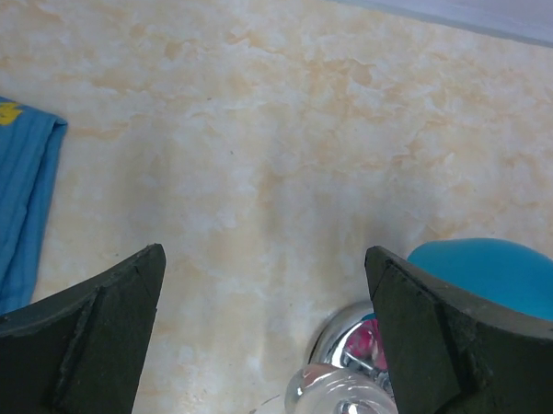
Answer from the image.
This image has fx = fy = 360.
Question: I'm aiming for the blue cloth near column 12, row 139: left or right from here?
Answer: Left, I think.

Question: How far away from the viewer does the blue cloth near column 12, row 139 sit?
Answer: Maybe 296 mm.

